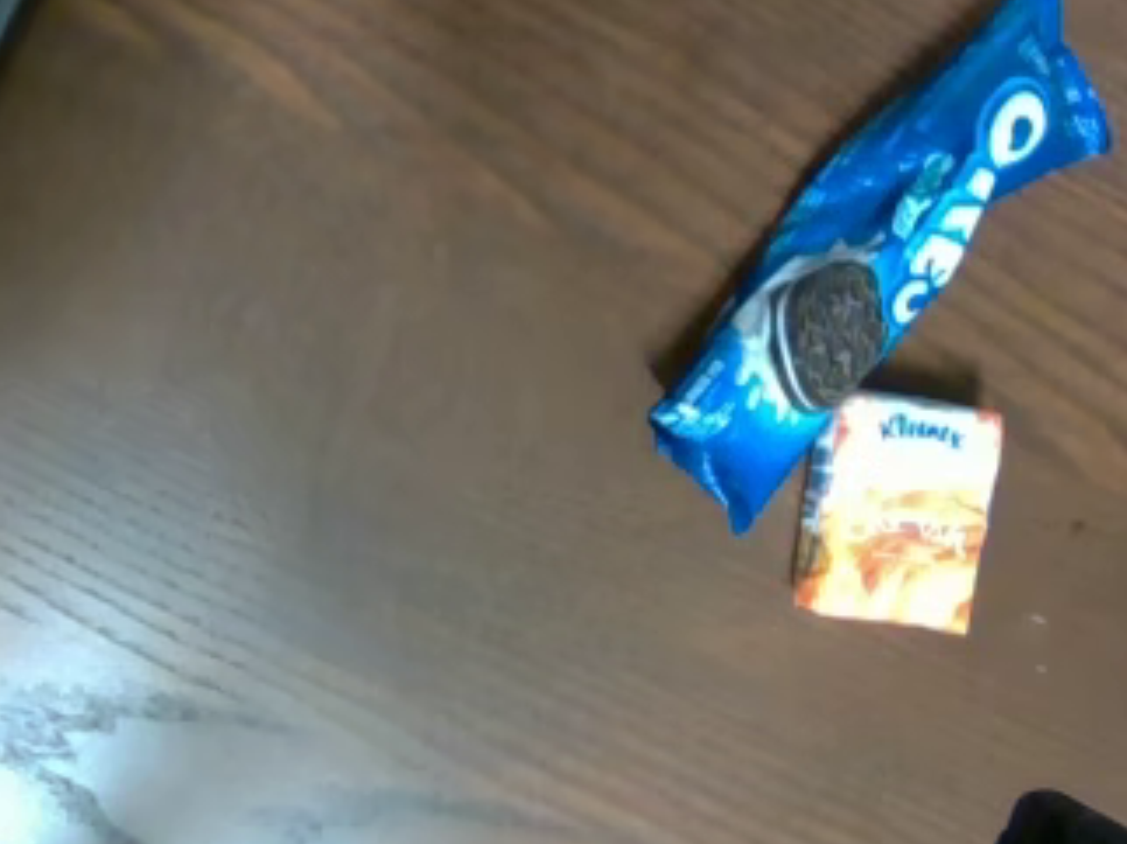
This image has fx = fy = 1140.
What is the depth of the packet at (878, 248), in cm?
35.6
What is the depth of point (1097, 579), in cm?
40.2
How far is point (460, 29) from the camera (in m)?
0.359
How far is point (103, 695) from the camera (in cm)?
36.5
